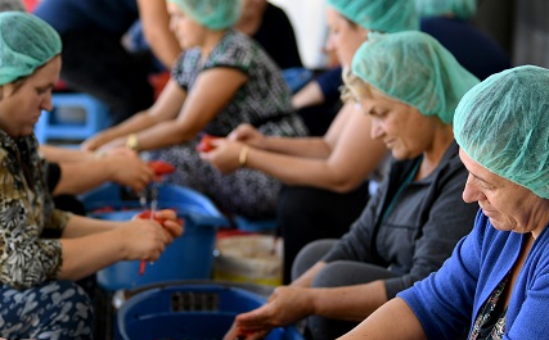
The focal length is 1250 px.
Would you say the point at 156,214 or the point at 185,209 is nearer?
the point at 156,214

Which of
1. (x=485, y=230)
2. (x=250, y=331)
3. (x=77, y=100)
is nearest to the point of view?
(x=485, y=230)

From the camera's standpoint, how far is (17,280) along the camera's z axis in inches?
128

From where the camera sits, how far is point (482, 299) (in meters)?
2.57

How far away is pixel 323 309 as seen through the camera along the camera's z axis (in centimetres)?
329

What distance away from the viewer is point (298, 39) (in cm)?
763

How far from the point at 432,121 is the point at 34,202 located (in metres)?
1.12

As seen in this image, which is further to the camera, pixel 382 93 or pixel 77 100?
pixel 77 100

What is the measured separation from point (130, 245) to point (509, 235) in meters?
1.33

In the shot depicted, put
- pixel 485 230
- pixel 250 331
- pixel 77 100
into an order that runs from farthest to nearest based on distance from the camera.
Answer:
pixel 77 100 > pixel 250 331 > pixel 485 230

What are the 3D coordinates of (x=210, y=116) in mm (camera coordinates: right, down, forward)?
(-253, -212, 4929)

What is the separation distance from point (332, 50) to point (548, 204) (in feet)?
10.2

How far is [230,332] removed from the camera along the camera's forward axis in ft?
11.3

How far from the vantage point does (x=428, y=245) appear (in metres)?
3.25

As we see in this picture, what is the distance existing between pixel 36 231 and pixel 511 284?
137 cm

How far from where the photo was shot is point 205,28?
5164 mm

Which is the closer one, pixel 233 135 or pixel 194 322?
pixel 194 322

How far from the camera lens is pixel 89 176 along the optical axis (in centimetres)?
428

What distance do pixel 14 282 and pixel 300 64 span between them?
319cm

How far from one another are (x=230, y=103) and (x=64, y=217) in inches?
53.1

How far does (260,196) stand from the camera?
496 cm

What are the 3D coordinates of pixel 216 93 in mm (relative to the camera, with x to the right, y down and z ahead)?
(-227, -302, 4907)

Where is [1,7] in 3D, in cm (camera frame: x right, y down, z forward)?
(-87, -52, 400)
